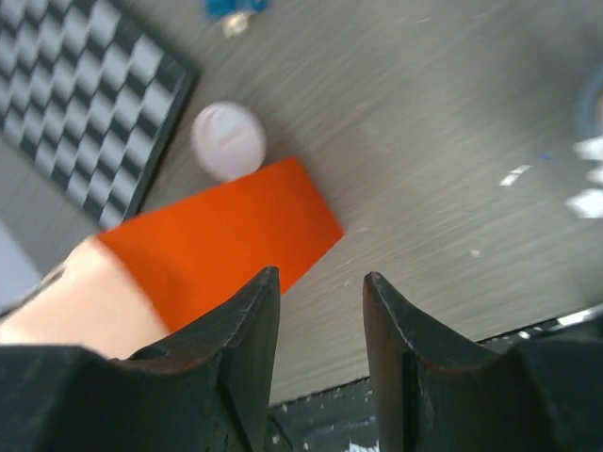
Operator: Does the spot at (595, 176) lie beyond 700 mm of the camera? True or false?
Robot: False
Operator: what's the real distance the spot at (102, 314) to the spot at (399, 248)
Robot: About 306 mm
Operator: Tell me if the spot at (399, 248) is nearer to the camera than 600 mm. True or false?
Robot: True
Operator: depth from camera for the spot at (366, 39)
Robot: About 393 mm
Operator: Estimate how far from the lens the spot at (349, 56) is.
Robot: About 406 mm
